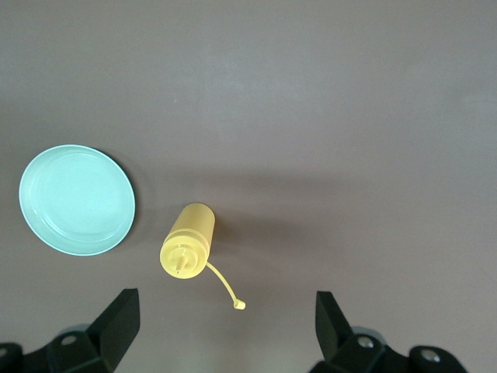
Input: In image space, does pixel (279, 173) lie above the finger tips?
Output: yes
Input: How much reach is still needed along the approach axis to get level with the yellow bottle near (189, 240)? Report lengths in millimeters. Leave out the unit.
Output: 217
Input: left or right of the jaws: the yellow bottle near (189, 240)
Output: left
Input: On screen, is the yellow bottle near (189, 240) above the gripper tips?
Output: yes
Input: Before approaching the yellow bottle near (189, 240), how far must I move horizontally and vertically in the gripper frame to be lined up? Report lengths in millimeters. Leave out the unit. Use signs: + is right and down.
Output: [-65, 33]
